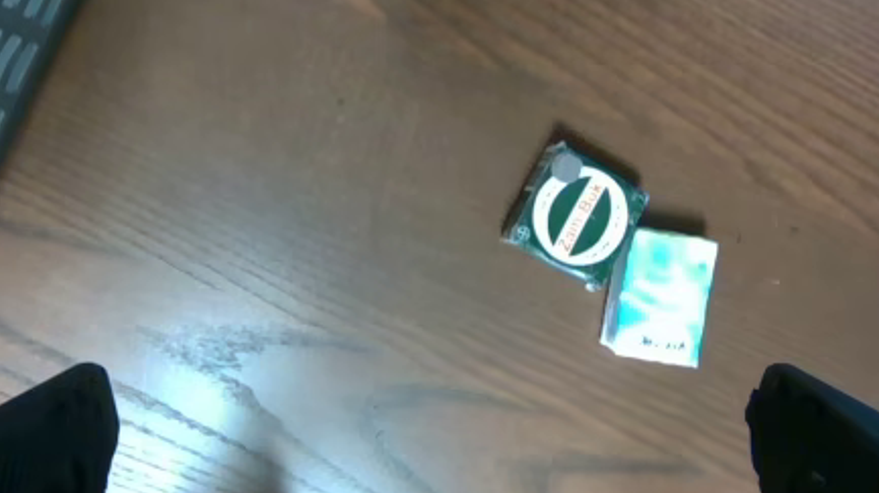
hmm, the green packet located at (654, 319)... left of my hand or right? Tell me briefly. Right, no doubt.
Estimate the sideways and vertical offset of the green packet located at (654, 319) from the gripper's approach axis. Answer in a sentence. Move the gripper 0.130 m to the right and 0.170 m down.
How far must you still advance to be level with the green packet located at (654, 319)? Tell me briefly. Approx. 0.231 m.
